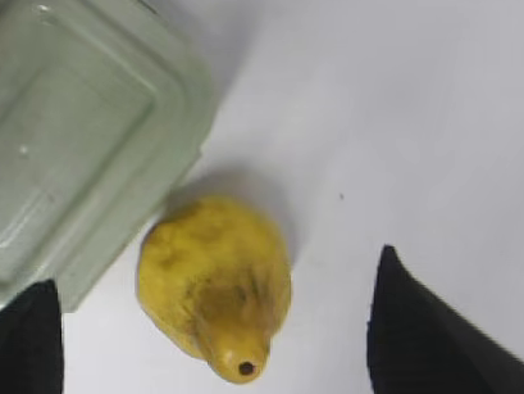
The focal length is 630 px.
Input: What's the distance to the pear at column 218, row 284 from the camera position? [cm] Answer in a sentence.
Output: The estimated depth of the pear at column 218, row 284 from the camera is 24.5cm.
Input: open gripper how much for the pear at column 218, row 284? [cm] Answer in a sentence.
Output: Measured across, the pear at column 218, row 284 comes to 6.7cm.
